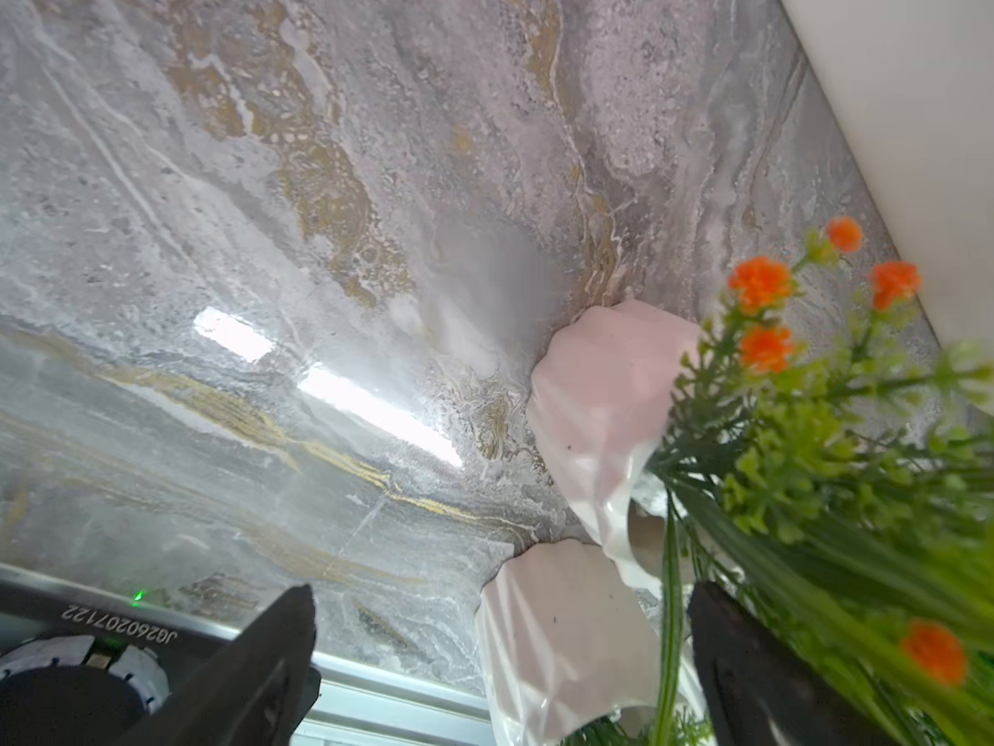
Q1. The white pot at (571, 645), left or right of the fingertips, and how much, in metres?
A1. right: 0.03 m

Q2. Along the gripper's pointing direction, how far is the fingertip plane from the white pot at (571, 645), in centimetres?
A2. 5 cm

